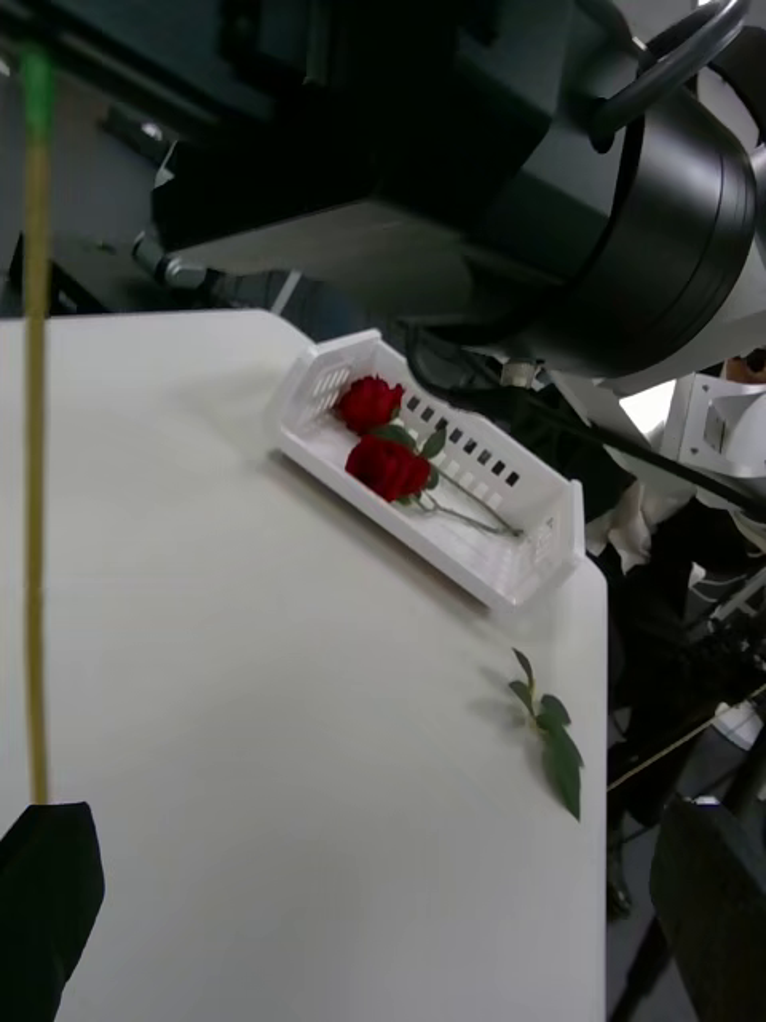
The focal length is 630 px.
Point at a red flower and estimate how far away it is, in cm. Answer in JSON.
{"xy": [390, 470], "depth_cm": 68.2}
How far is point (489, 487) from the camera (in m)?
0.89
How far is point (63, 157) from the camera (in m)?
3.38
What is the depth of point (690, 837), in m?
0.10
